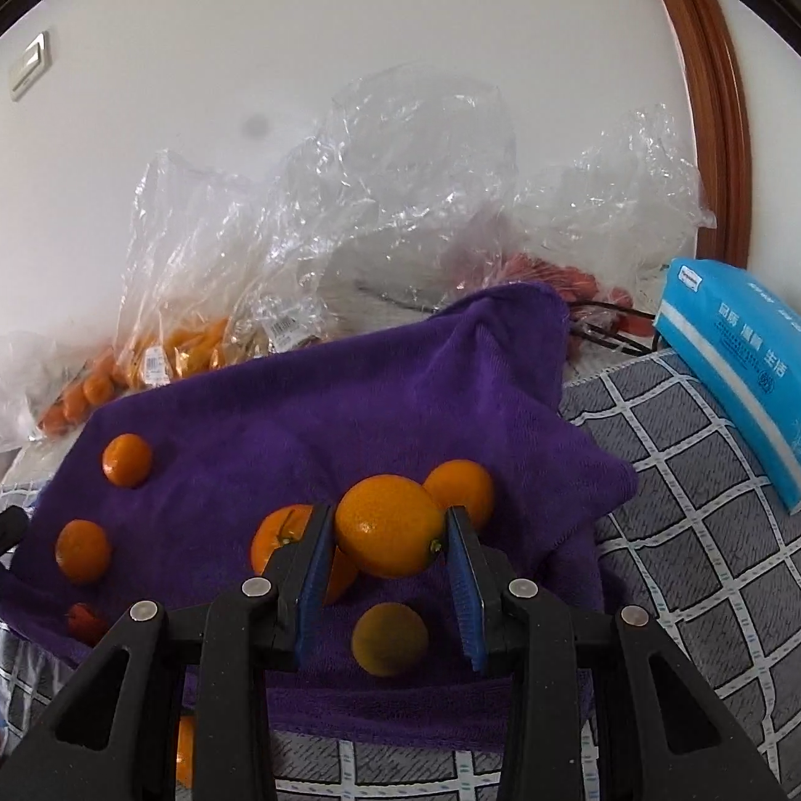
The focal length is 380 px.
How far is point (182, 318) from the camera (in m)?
0.308
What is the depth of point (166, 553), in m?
0.178
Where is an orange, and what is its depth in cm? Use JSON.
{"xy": [387, 521], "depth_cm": 10.4}
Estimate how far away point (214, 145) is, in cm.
27.9
